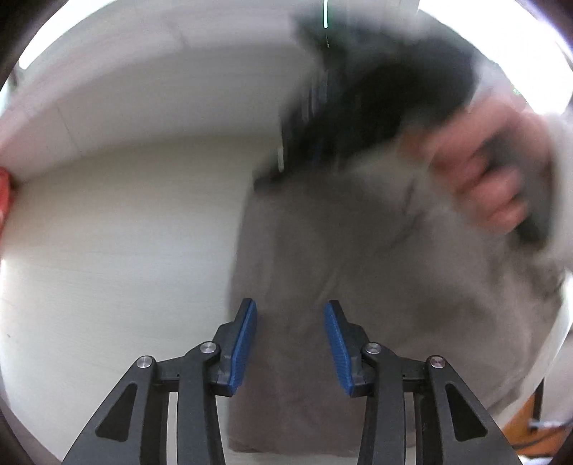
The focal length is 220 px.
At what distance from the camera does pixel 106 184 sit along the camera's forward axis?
242 mm

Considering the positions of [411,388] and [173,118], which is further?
[173,118]

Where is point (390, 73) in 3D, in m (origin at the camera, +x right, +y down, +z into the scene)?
(0.042, -0.069, 0.062)

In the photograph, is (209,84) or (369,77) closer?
(369,77)

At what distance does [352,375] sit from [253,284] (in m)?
0.130

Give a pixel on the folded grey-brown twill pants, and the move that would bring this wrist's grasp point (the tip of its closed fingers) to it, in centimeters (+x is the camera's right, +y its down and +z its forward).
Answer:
(376, 285), offset (8.2, 0.4, 5.9)

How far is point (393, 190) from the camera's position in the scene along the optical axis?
253mm

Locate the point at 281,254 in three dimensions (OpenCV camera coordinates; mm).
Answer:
(-5, 9, 200)

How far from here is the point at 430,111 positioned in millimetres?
62

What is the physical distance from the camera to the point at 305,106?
0.090 meters

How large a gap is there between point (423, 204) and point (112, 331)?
0.399m

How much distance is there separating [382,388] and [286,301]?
12.8 centimetres

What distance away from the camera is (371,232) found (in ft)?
0.718

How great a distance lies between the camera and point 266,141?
1.002ft

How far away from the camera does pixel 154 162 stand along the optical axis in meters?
0.267

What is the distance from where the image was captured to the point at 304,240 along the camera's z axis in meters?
0.207

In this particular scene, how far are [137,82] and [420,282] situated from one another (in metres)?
0.421
